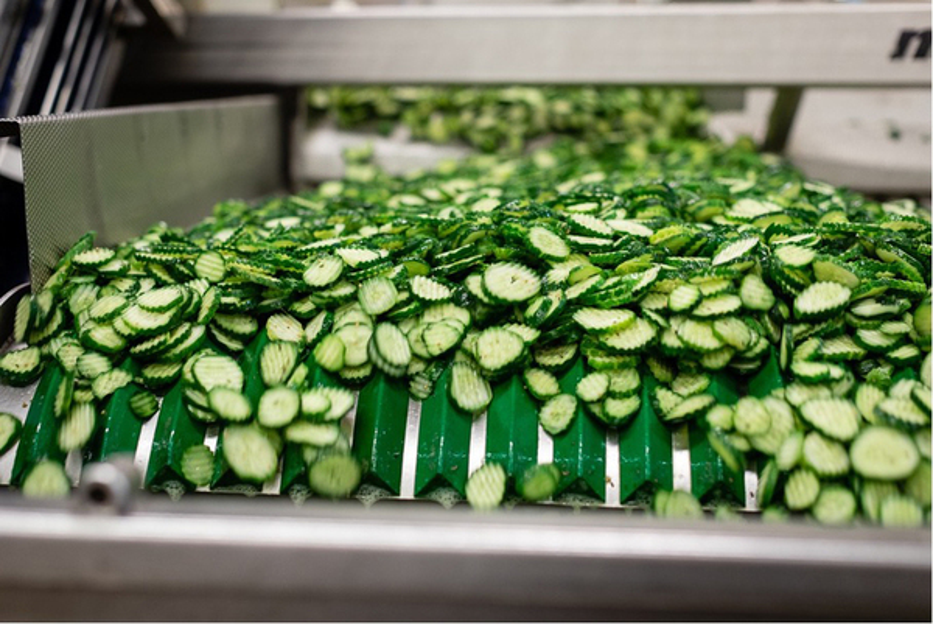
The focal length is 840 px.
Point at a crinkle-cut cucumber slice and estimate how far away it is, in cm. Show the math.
Location: (884, 455)
Edges: (849, 448), (919, 459)
Size in pixels = √((919 - 849)² + (459 - 448)²) = 71 px
Real size ≈ 4.2 cm
Distance from the camera = focal length × real size / size in pixels = 840 × 4.2 / 71 = 49.7 cm
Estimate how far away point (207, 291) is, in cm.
60.2
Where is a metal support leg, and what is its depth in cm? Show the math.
Location: (782, 119)
Edges: (772, 151), (792, 87)
Size in pixels = √((792 - 772)² + (151 - 87)²) = 67 px
Real size ≈ 9.5 cm
Distance from the camera = focal length × real size / size in pixels = 840 × 9.5 / 67 = 119.1 cm
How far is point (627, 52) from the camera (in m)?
1.01
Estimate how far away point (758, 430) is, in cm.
52.3
